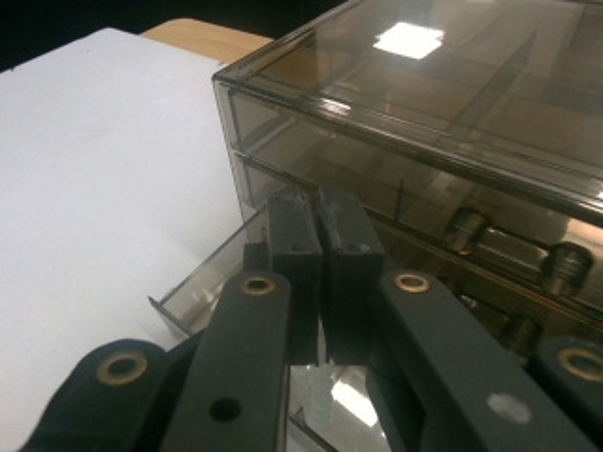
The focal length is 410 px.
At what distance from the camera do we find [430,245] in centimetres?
13.7

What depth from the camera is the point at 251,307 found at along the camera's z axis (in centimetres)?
6.9

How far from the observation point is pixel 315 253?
82 millimetres

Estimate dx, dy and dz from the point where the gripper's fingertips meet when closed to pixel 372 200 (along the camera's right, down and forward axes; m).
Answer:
(0.021, -0.017, 0.030)

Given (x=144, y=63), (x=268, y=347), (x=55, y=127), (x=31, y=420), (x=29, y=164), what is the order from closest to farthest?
(x=268, y=347) → (x=31, y=420) → (x=29, y=164) → (x=55, y=127) → (x=144, y=63)

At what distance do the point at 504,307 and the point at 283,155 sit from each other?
0.09 meters

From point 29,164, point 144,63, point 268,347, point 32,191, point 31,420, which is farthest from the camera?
point 144,63

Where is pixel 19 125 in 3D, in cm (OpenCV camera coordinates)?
(-24.5, -8.8, 34.0)

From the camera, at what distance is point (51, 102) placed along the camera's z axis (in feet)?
1.20

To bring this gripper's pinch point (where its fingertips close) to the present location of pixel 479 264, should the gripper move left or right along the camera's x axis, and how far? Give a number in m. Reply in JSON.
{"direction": "right", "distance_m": 0.050}

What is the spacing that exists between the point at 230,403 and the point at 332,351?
3.9 cm

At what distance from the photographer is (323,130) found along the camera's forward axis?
139mm

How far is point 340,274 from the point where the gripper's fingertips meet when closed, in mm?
31

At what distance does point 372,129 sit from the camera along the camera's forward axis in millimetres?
125

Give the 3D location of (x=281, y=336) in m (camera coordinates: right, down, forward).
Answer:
(-0.003, 0.017, 0.063)

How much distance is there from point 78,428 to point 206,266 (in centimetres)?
14.1

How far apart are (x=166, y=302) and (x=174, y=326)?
0.036ft

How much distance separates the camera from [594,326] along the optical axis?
0.384ft

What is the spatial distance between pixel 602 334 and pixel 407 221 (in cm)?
6.1

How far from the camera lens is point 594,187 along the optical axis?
10.0 centimetres

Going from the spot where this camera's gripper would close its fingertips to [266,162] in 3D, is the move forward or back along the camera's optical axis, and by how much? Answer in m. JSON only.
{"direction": "forward", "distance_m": 0.057}

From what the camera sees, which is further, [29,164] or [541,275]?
[29,164]

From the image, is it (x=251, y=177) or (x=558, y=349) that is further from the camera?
(x=251, y=177)

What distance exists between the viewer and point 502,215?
11.3 centimetres

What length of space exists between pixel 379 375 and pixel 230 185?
20.9 cm

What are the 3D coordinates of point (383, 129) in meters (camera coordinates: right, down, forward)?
(0.024, -0.029, 0.124)

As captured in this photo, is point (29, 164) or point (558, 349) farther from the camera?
point (29, 164)
